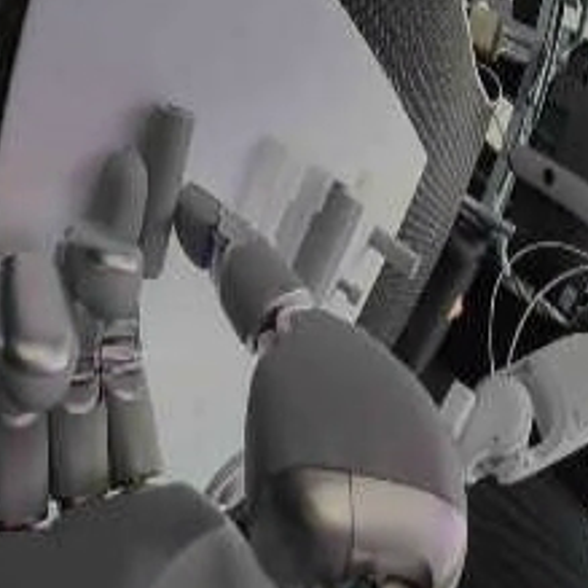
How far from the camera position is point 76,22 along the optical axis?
0.072 meters

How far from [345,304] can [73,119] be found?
286mm

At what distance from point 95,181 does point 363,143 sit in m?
0.181

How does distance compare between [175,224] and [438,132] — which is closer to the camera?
[175,224]

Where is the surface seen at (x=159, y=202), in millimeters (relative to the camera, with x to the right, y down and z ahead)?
(-46, -26, 118)

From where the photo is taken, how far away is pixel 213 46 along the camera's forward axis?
113mm

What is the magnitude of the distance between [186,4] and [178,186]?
0.166ft

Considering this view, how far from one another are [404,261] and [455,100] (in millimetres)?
214

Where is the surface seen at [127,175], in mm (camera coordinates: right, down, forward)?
(-50, -30, 100)

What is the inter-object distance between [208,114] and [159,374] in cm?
10.6

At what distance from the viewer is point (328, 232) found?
18.8 cm

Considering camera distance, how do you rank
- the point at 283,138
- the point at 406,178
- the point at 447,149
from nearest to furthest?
the point at 283,138
the point at 406,178
the point at 447,149

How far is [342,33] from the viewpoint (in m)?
0.169

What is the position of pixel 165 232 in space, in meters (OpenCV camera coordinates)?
(-0.046, -0.018, 0.124)

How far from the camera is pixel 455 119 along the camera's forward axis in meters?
0.420

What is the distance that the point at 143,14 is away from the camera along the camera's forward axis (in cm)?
8.7

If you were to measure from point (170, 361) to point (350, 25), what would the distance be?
6.58 inches

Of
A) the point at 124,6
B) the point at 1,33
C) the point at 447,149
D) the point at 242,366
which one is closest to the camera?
the point at 1,33

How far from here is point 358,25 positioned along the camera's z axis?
181 millimetres

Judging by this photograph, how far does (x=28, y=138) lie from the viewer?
0.244 ft

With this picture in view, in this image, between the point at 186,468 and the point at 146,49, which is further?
the point at 186,468

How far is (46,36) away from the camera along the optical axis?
6.7 centimetres
